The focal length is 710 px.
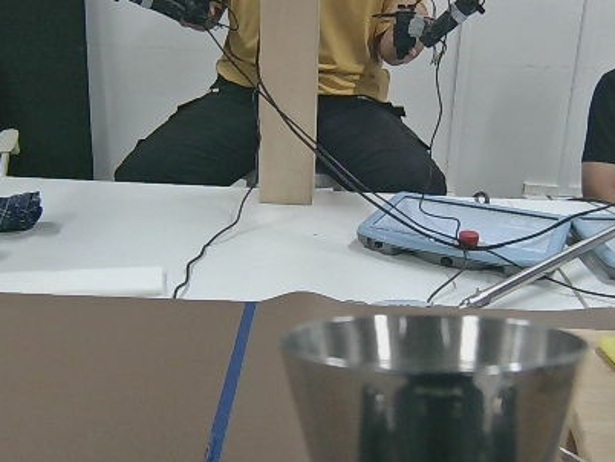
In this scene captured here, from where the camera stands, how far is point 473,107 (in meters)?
2.50

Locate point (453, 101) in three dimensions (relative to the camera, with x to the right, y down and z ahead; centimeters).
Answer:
(52.1, -46.2, 249.7)

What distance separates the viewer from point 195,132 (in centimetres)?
147.6

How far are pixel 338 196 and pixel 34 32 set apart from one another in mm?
1431

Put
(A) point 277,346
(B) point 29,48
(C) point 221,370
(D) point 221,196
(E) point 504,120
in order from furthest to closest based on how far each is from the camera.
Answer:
1. (E) point 504,120
2. (B) point 29,48
3. (D) point 221,196
4. (A) point 277,346
5. (C) point 221,370

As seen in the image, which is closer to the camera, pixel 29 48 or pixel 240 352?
pixel 240 352

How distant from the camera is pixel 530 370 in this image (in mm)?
178

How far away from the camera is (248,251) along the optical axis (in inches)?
41.27

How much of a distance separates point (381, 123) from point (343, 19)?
266 millimetres

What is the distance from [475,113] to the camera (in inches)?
98.83

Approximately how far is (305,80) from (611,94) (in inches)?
30.77

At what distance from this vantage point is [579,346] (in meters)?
0.20

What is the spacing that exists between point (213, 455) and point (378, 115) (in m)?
1.17

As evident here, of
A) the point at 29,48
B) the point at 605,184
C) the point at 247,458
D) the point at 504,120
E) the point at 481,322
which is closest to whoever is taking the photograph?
the point at 481,322

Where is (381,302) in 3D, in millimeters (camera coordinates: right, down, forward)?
(92, 88, 880)

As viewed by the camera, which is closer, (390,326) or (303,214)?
(390,326)

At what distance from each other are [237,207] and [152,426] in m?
0.77

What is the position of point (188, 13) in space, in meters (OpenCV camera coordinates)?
(-0.232, -0.429, 1.411)

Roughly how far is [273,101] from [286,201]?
7.00 inches

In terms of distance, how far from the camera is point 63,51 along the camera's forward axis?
7.519ft

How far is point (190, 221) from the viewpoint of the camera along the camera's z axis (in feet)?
3.81

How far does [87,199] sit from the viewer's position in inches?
49.13
